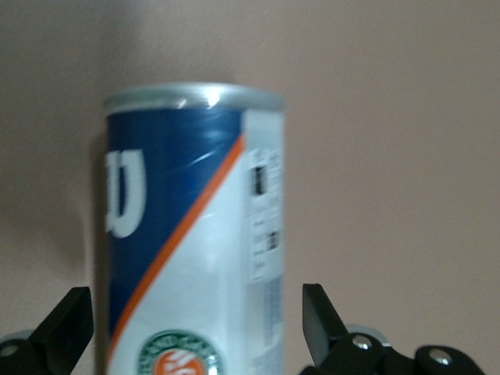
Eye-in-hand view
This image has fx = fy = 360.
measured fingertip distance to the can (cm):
4.6
